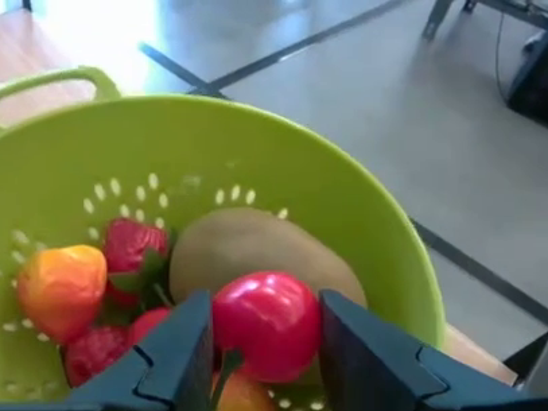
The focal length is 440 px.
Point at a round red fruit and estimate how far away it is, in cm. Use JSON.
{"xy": [264, 324], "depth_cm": 9.7}
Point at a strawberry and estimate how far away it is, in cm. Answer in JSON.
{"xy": [133, 249], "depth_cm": 15.6}
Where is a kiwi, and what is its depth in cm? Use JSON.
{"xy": [261, 256], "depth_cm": 13.0}
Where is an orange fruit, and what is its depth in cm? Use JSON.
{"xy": [62, 286], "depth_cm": 14.1}
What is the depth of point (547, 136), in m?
2.084
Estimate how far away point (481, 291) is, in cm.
148.1
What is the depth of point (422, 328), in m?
0.121
